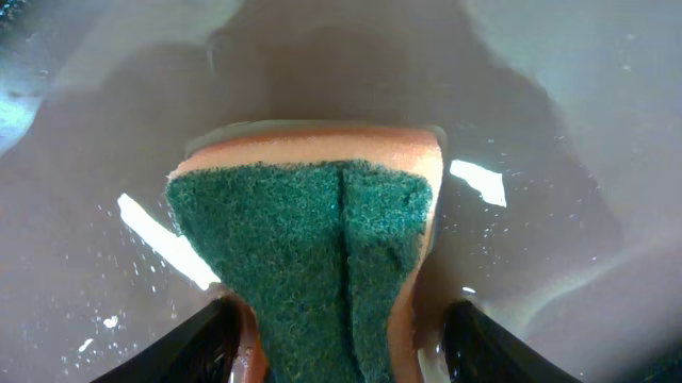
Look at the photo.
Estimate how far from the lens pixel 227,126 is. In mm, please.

Roughly 82 millimeters.

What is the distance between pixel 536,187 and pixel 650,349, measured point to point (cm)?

My estimate is 6 centimeters.

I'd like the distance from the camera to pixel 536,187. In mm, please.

That's 87 millimeters.

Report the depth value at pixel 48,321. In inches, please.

I'd say 4 inches.

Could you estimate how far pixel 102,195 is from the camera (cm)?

I'd say 9 centimeters.

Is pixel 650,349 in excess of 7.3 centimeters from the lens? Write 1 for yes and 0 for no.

1

